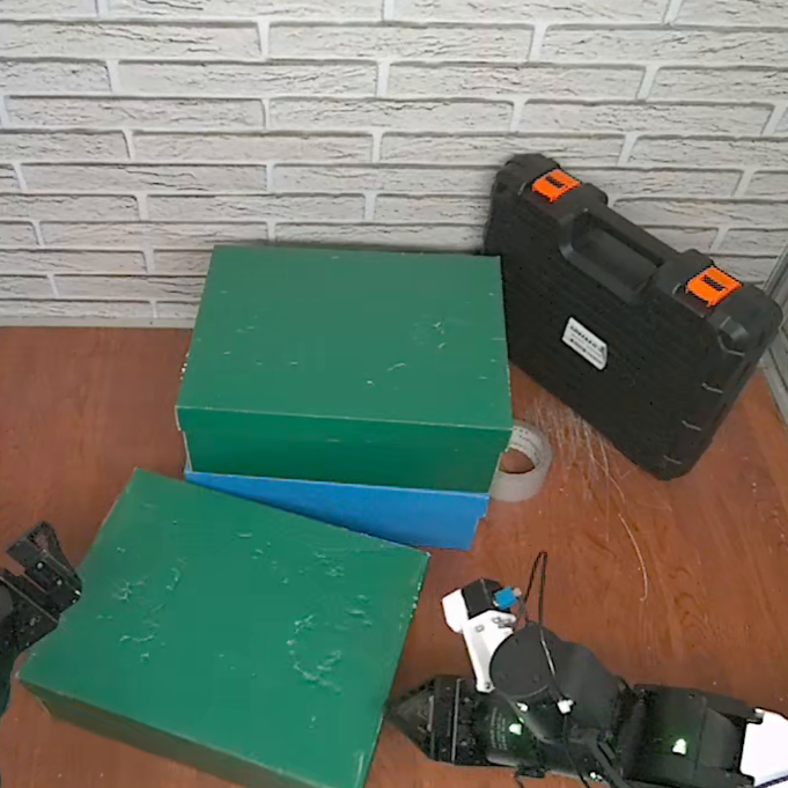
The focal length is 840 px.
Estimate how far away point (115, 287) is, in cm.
124.5
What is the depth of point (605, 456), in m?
1.094
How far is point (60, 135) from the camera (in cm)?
104.3
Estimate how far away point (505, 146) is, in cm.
105.5
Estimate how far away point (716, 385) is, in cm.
90.7
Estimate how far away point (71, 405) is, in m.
1.145
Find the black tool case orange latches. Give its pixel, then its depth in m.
(608, 318), 0.992 m
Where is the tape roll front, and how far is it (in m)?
(521, 485), 1.047 m
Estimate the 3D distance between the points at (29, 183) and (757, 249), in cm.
99.4
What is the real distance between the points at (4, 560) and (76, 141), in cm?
61.4
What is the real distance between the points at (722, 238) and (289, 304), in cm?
65.3
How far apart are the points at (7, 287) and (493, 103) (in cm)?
72.8
